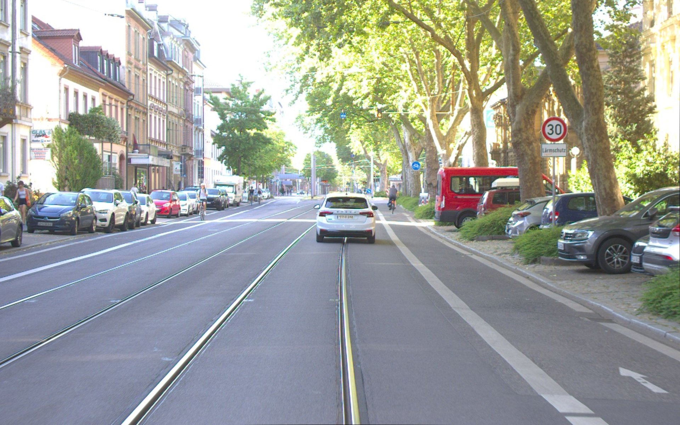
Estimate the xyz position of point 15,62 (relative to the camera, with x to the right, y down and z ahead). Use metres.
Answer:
(-14.98, -6.72, 56.48)

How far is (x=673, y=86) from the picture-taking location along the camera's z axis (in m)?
62.7

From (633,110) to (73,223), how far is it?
92.4 ft

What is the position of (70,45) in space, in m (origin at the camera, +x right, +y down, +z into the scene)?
(-15.86, -9.58, 72.03)

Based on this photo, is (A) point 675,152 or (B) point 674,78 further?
(B) point 674,78

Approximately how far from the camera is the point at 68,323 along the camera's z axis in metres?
14.0

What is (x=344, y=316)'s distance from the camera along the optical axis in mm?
14916

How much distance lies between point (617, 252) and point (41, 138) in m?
42.1

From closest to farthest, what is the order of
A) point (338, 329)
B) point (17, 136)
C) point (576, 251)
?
point (338, 329) → point (576, 251) → point (17, 136)

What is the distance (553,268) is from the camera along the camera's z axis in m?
25.5

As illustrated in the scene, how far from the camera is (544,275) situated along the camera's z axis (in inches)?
940

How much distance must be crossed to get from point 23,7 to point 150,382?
50.6 m

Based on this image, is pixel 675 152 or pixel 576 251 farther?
pixel 675 152

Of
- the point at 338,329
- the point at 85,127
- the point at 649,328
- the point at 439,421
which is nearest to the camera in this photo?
the point at 439,421

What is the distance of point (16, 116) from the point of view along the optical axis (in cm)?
5394

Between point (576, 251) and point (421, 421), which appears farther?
point (576, 251)

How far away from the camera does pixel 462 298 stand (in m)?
17.9

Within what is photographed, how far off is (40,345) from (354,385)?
3779mm

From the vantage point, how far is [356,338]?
12714mm

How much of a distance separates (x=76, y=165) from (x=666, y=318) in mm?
54836

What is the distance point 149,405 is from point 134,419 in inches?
19.7

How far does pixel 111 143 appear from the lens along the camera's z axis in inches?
3111

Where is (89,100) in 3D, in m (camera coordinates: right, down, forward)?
(-14.78, -6.37, 72.23)
